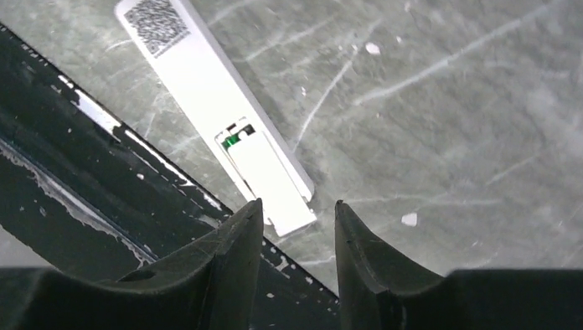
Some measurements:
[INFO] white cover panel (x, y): (264, 169)
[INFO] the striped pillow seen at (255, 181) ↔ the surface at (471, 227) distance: Not in view
